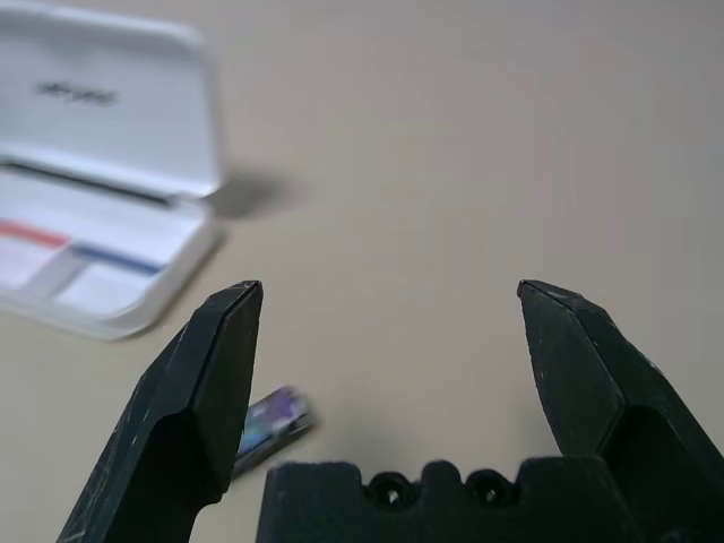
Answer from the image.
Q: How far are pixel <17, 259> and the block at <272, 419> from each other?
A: The straight-line distance between pixel <17, 259> and the block at <272, 419> is 6.7 inches.
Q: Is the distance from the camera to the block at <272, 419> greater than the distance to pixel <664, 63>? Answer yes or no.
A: No
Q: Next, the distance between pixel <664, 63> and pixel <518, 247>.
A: Measured point to point, pixel <664, 63> and pixel <518, 247> are 11.4 inches apart.
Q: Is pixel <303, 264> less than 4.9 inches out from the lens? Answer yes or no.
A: No
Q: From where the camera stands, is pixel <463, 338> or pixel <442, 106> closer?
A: Between pixel <463, 338> and pixel <442, 106>, the one more in the foreground is pixel <463, 338>.
